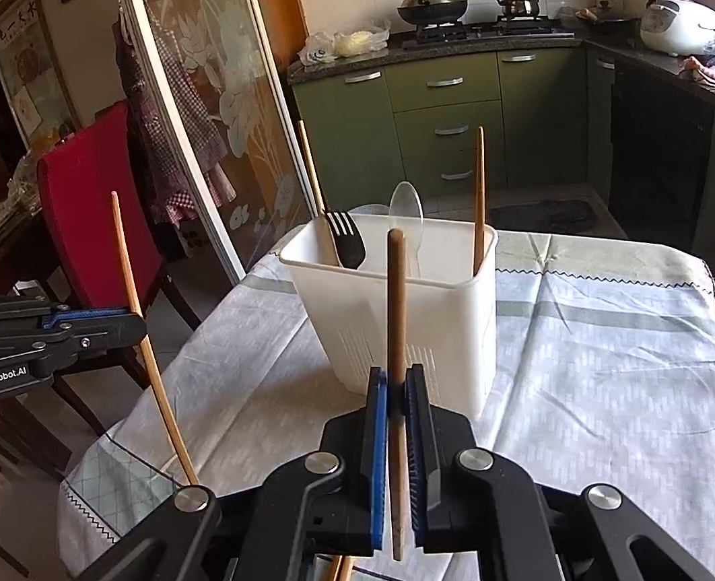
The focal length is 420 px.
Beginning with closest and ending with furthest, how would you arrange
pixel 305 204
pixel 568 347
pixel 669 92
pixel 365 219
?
pixel 365 219, pixel 568 347, pixel 669 92, pixel 305 204

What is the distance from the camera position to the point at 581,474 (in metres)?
0.258

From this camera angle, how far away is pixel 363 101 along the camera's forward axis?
162.1cm

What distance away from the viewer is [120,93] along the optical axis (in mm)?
2196

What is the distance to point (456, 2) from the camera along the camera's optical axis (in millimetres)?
1449

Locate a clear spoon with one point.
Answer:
[408, 215]

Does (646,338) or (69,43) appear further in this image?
(69,43)

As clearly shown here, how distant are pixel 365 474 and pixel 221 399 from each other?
0.374m

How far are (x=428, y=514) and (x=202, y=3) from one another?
135.8cm

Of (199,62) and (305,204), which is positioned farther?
(305,204)

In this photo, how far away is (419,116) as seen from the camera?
163.9 cm

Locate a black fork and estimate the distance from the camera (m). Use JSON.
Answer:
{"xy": [344, 239], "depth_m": 0.323}

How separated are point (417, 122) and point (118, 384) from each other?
171.9 centimetres

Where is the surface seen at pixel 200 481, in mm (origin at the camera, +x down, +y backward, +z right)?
(176, -337, -147)

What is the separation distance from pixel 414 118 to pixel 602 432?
161.4 centimetres

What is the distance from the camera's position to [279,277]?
561mm

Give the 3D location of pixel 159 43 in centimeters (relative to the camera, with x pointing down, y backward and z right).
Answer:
(-58.8, -79.1, -49.0)

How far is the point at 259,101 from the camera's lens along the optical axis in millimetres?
1369

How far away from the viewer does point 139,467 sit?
1.178 feet
